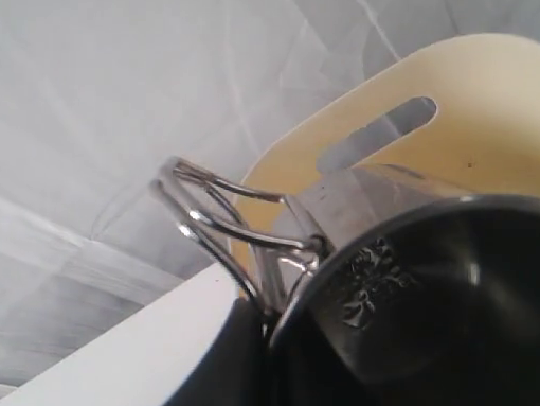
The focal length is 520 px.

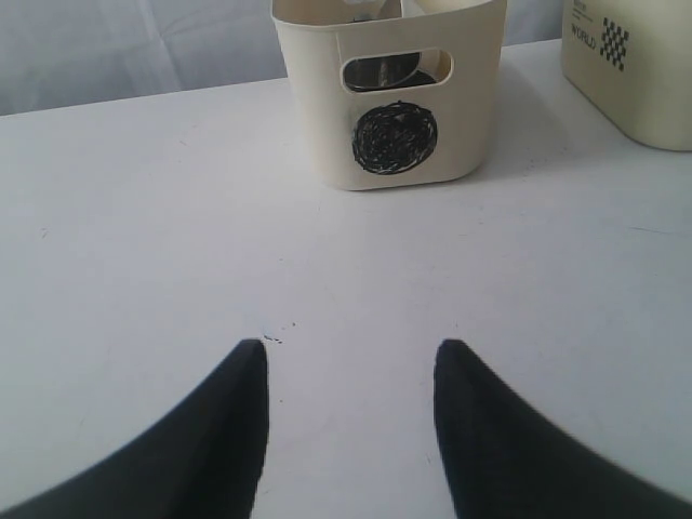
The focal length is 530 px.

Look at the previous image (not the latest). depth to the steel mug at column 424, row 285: 6 inches
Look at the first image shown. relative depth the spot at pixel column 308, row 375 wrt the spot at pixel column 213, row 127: -14 inches
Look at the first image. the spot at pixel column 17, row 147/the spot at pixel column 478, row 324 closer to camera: the spot at pixel column 478, row 324
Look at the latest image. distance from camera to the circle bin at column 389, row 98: 14 inches
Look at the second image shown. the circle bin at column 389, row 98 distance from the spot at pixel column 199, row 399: 12 inches
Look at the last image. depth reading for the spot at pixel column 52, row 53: 26 inches
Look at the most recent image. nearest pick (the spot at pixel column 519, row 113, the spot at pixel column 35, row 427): the spot at pixel column 35, row 427
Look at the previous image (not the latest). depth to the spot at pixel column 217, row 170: 19 inches
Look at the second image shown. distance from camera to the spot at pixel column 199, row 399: 4 inches
